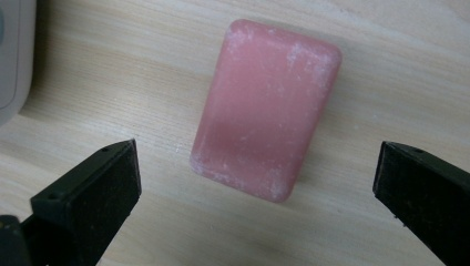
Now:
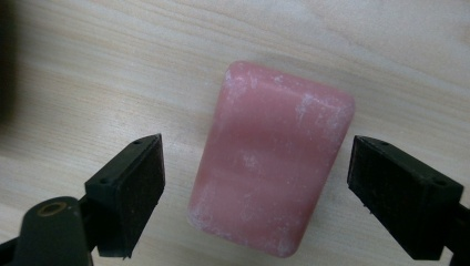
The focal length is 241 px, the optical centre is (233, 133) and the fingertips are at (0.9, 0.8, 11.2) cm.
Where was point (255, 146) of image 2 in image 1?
[251, 92]
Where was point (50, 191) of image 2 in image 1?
[70, 150]
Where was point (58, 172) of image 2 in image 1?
[77, 133]
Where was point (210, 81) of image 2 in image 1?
[215, 47]
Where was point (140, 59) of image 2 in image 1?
[154, 28]
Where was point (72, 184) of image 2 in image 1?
[89, 144]
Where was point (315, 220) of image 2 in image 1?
[310, 178]
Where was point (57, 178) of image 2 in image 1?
[76, 139]
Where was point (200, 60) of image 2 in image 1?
[206, 28]
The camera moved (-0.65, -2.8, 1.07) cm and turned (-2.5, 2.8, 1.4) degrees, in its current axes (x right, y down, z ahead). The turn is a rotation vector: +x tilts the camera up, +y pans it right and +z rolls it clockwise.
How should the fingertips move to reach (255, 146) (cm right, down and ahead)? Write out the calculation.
Same point in image 1: (251, 92)
Lens distortion: small
With the camera's turn undone = (251, 92) rotated by (2.5, -2.8, -1.4) degrees = (238, 81)
Disparity in y = 81 - 146 = -65 px
Pixels from centre = 81 - 133 = -52 px
Depth = (focal length × move down - pixels from centre × move ahead) / disparity = (241 × (-2.8) - (-52) × 1.07) / (-65) = (-674.8 - (-55.64)) / (-65) = -619.16 / (-65) = 9.5 cm
Right of the camera = (x - centre x) × depth / focal length = (255 - 233) × 9.5 / 241 = 0.9 cm
Down from the camera = (y - centre y) × depth / focal length = (146 - 133) × 9.5 / 241 = 0.5 cm
Offset = (right, down, depth) - fingertips = (0.9, 0.5, 9.5) - (0.9, 0.8, 11.2) = (0.0, -0.3, -1.7) cm
Would the fingertips close on that exact spot? yes
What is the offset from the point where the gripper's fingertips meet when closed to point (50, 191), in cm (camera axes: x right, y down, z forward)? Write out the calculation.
Same point in image 1: (70, 150)
Lens distortion: small
With the camera's turn undone = (70, 150) rotated by (2.5, -2.8, -1.4) degrees = (53, 144)
Disparity in y = 144 - 191 = -47 px
Pixels from centre = 144 - 133 = 11 px
Depth = (focal length × move down - pixels from centre × move ahead) / disparity = (241 × (-2.8) - 11 × 1.07) / (-47) = (-674.8 - 11.77) / (-47) = -686.57 / (-47) = 14.6 cm
Right of the camera = (x - centre x) × depth / focal length = (50 - 233) × 14.6 / 241 = -11.1 cm
Down from the camera = (y - centre y) × depth / focal length = (191 - 133) × 14.6 / 241 = 3.5 cm
Offset = (right, down, depth) - fingertips = (-11.1, 3.5, 14.6) - (0.9, 0.8, 11.2) = (-12.0, 2.7, 3.4) cm
Would the fingertips close on that exact spot? no
